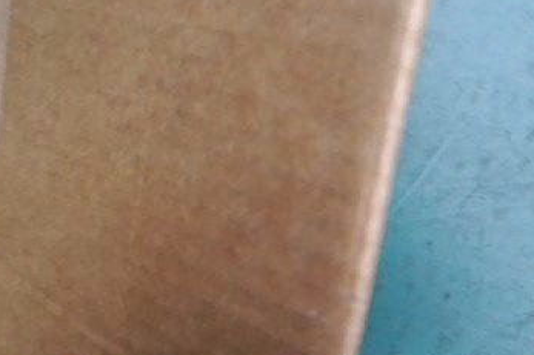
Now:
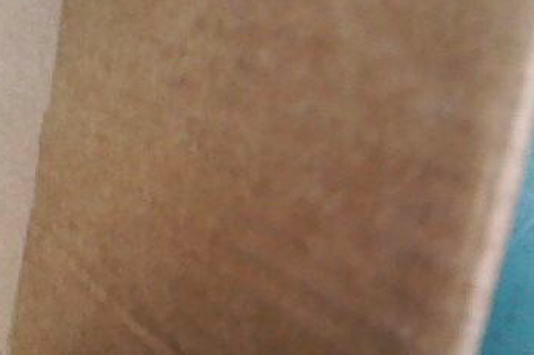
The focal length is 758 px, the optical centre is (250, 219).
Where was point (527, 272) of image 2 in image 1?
[393, 249]
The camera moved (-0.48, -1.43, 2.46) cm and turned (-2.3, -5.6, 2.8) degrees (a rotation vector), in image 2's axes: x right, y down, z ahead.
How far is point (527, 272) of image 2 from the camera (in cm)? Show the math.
Same point in image 1: (393, 249)
Lens distortion: small
Without the rotation = (393, 249) rotated by (2.3, 5.6, -2.8) degrees = (472, 210)
Shift in y = 210 - 272 = -62 px
Pixels from centre = 210 - 219 = -9 px
Depth = (focal length × move down - pixels from centre × move ahead) / shift = (758 × (-1.43) - (-9) × 2.46) / (-62) = (-1083.94 - (-22.14)) / (-62) = -1061.8 / (-62) = 17.1 cm
